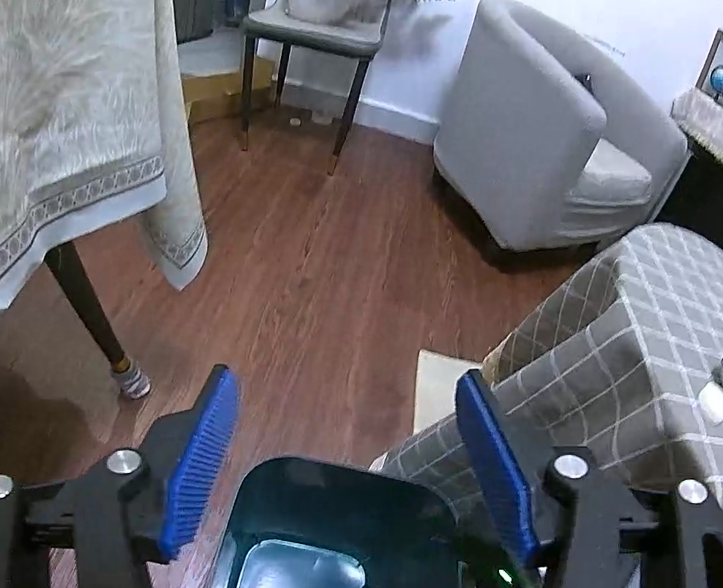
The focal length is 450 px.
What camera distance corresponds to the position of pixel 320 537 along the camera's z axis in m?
0.586

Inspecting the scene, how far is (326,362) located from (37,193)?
25.80 inches

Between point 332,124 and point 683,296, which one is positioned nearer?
point 683,296

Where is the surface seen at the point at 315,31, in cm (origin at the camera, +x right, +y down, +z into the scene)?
(-12.6, -73.7, 110.6)

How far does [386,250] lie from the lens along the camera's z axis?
1.166 m

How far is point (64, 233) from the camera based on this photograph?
1.036 feet

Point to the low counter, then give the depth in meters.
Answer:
(713,362), 0.299 meters

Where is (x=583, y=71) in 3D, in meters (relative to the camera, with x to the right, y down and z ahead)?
(0.789, -0.759, 1.294)

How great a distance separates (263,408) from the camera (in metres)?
0.756

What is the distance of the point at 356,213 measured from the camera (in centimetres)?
125.2

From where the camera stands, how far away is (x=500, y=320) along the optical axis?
1.080m

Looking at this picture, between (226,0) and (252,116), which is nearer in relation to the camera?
(252,116)

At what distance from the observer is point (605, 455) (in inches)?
11.16

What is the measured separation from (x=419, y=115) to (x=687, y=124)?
1.130 meters

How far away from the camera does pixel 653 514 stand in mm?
69

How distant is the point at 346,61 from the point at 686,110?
141.4 cm

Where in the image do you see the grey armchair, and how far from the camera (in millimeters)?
[552,142], 935 millimeters

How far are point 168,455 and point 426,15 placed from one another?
171.4 cm
